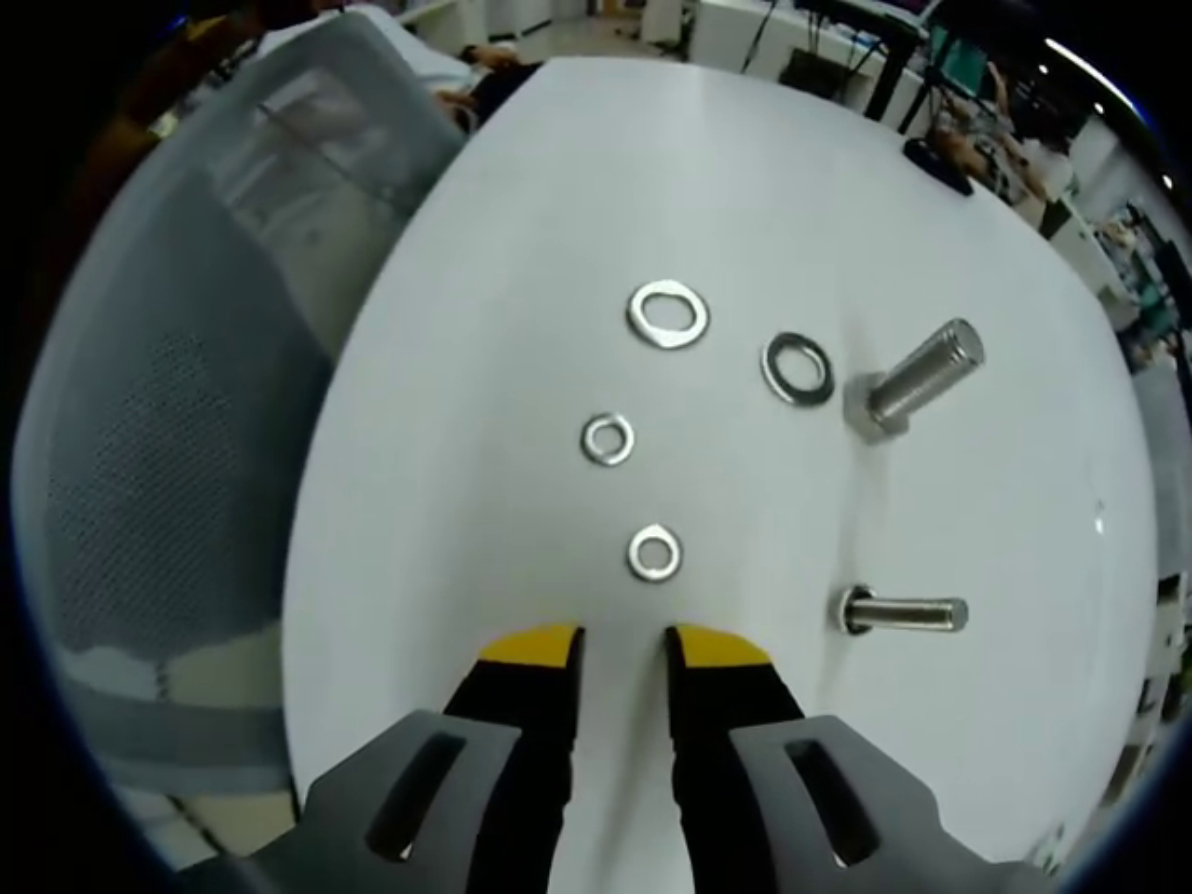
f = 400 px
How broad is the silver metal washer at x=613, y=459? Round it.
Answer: 2 cm
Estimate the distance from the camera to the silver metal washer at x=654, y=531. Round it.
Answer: 13 cm
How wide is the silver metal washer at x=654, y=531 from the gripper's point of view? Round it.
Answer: 2 cm
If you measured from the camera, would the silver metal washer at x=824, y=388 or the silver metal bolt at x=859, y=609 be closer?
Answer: the silver metal bolt
